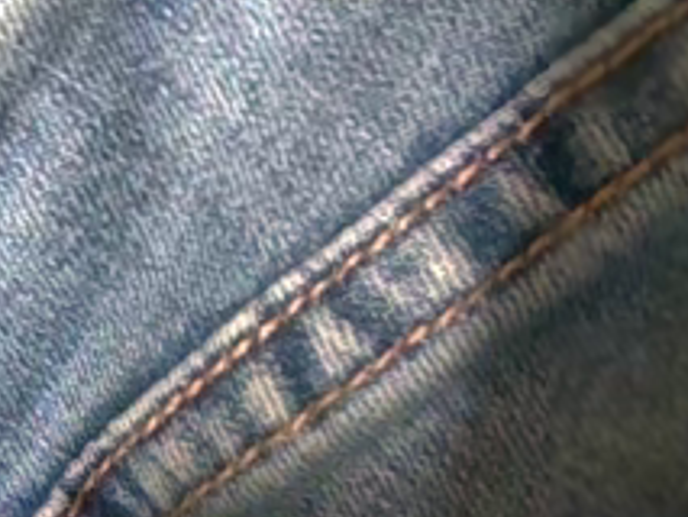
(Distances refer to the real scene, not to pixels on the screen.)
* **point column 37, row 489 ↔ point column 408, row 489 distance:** 3 cm
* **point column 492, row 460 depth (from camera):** 10 cm
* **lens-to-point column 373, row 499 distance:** 10 cm
